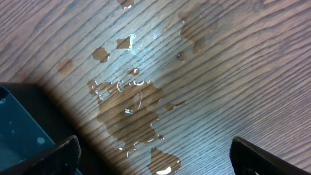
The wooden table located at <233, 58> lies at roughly 7 inches from the camera.
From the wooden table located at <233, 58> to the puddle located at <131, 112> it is 5 inches.
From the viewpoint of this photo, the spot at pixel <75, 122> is 7 inches away.
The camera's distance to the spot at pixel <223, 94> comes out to 7 inches.
